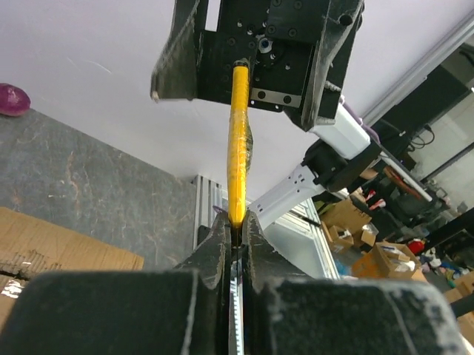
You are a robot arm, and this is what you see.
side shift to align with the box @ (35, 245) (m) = left: 0.233
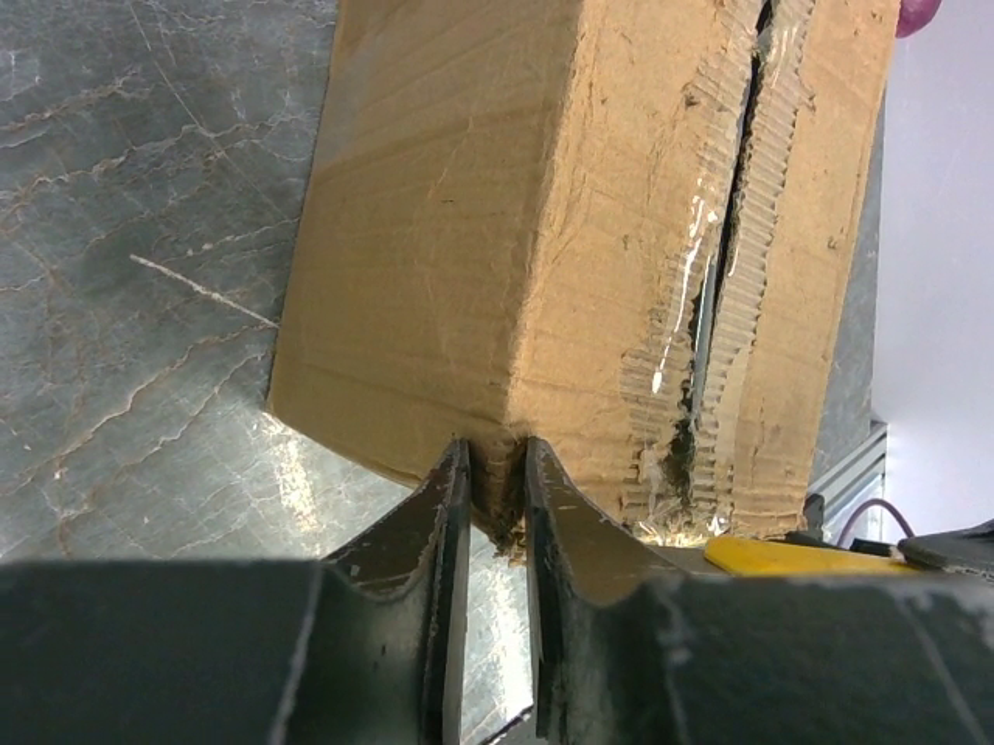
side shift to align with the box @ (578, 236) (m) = right: 0.019
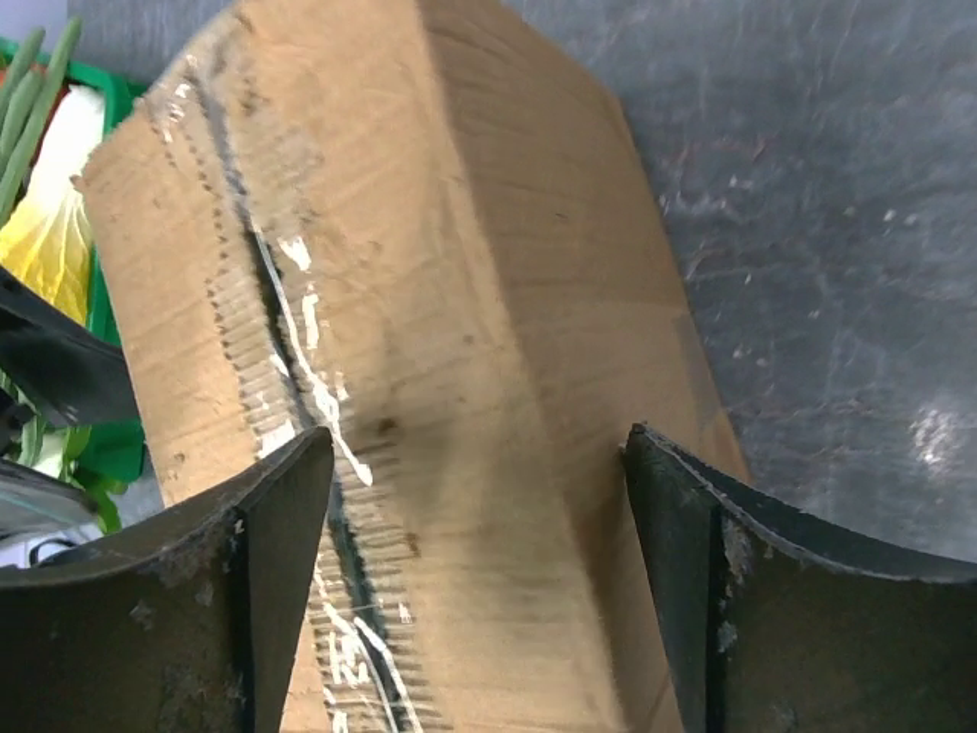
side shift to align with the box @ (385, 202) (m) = left: 0.020
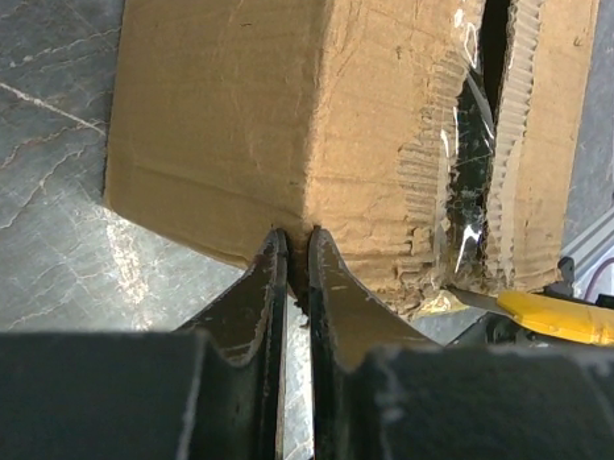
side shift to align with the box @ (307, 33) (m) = right: 0.003
